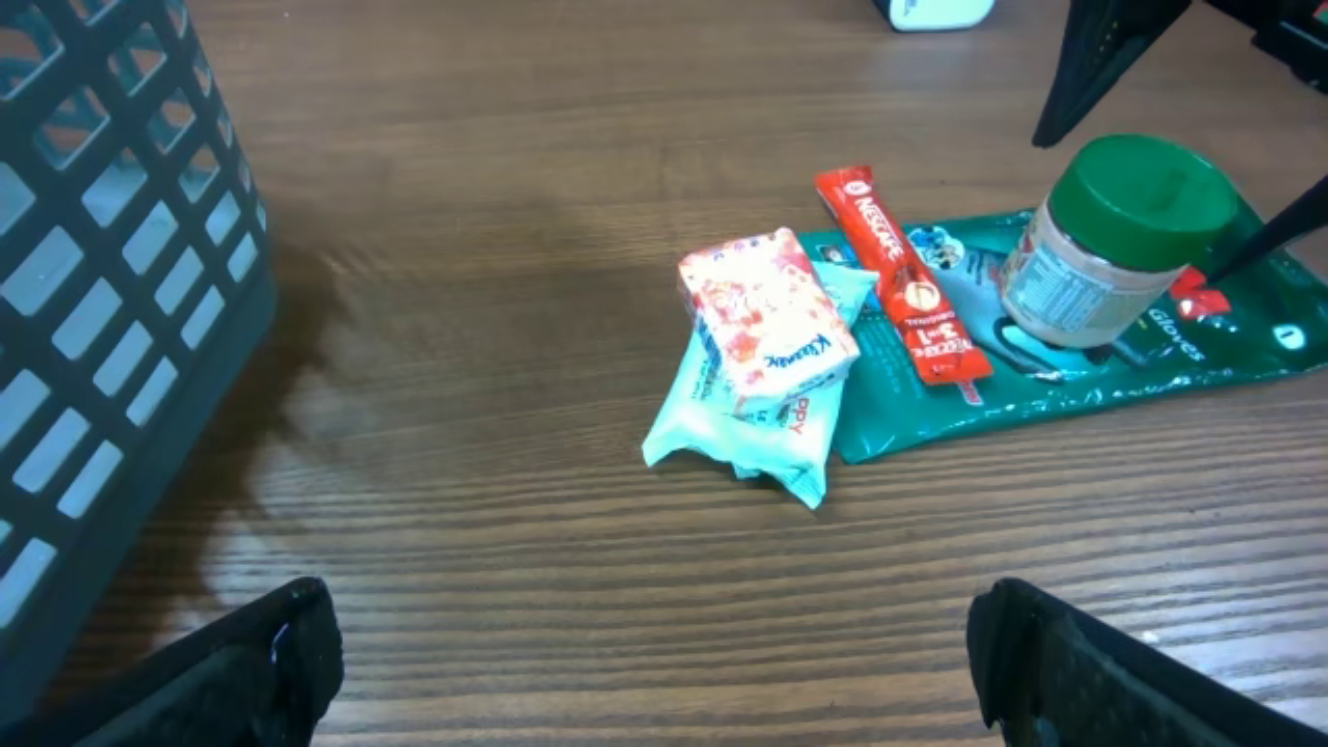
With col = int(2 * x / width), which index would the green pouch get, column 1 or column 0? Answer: Column 1.
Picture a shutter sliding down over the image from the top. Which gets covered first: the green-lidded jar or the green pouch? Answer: The green-lidded jar.
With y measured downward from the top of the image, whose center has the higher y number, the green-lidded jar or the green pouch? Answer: The green pouch.
